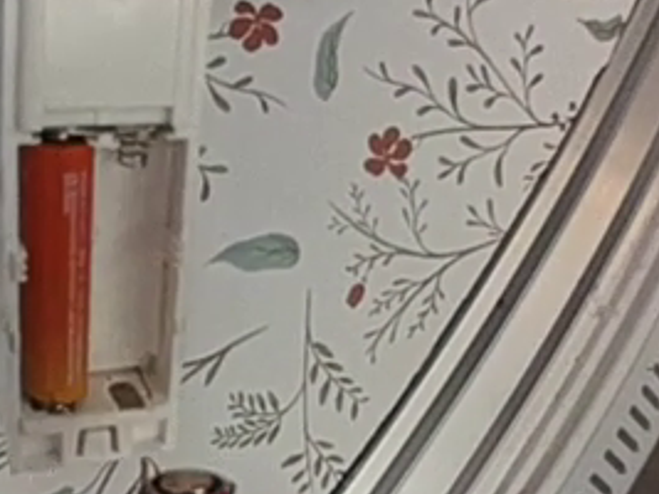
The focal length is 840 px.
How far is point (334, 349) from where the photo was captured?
0.923 feet

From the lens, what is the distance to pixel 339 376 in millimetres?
283

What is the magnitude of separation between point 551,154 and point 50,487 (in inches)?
8.56

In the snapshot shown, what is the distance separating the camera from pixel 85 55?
0.343 feet

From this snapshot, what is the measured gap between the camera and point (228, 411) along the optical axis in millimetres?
266

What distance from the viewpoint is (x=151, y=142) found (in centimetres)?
11.7

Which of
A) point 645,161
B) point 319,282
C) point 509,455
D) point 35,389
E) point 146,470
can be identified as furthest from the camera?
point 645,161

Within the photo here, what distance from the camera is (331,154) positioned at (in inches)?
10.92

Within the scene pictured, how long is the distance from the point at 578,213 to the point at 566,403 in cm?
7.5

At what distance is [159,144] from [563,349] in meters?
0.247

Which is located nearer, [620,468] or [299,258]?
[299,258]

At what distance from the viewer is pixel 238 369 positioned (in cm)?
26.7

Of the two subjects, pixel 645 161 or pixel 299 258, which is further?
pixel 645 161

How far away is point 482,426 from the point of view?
31.1 cm

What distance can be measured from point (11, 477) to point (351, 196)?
0.142 metres

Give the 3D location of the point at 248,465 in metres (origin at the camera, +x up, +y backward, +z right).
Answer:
(-0.072, -0.270, -0.025)

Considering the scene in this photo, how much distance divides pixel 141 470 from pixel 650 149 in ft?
0.799

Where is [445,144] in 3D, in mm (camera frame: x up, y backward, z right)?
(36, -297, 42)

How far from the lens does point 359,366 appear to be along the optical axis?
0.286m

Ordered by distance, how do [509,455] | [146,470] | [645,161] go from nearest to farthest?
[146,470], [509,455], [645,161]

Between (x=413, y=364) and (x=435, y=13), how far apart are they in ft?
0.408

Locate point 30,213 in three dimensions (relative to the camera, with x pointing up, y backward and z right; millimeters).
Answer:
(4, -111, -41)

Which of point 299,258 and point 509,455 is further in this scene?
point 509,455
